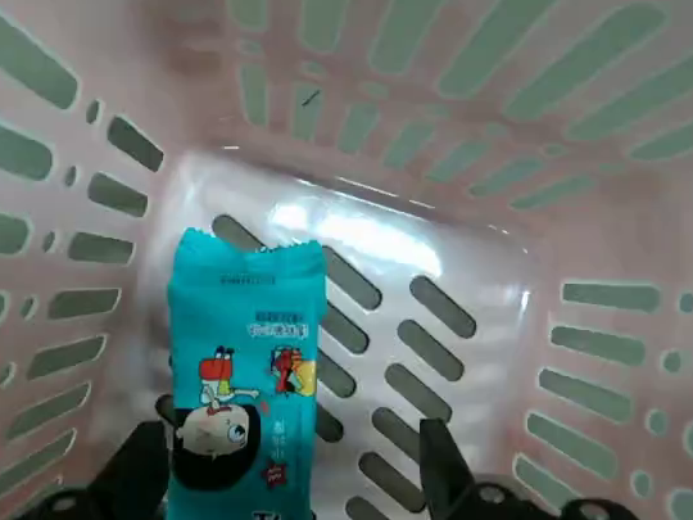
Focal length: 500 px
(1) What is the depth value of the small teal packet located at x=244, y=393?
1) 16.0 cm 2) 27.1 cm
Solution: 1)
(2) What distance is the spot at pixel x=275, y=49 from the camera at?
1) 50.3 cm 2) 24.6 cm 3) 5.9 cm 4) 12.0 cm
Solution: 4)
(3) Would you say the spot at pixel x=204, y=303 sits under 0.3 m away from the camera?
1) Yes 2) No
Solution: 1)
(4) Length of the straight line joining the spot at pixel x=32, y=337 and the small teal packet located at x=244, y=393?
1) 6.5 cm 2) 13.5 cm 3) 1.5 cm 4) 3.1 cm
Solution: 1)
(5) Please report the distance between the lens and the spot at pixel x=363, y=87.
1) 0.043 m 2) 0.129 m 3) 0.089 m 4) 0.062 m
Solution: 2)
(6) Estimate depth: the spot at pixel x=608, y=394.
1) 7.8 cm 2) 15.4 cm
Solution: 2)
